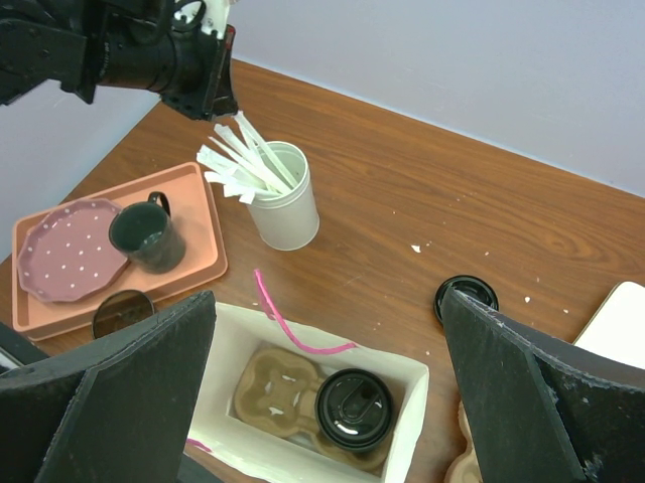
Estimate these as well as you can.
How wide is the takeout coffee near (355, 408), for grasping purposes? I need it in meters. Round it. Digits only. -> 0.09
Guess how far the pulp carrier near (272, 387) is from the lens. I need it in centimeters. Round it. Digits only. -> 57
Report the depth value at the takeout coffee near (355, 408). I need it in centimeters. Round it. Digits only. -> 44
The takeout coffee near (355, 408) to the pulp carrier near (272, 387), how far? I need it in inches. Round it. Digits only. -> 7
